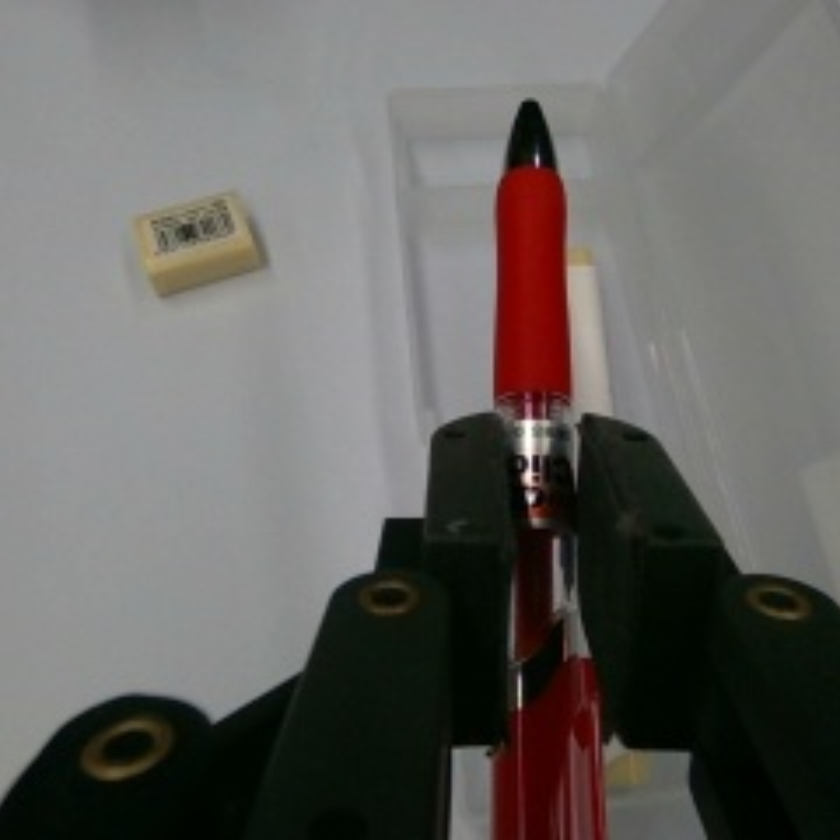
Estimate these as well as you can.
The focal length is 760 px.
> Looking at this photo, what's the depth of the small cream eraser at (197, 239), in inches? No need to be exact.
9 inches
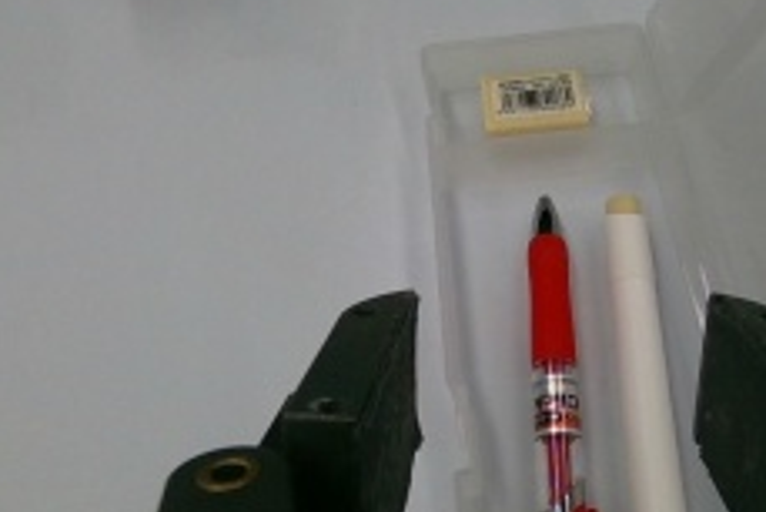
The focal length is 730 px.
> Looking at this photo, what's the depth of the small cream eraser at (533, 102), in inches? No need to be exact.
9 inches
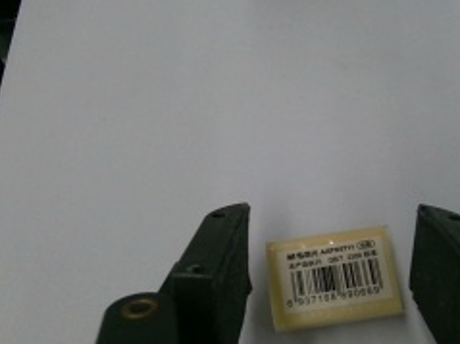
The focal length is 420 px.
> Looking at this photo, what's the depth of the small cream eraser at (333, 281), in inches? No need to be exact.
4 inches
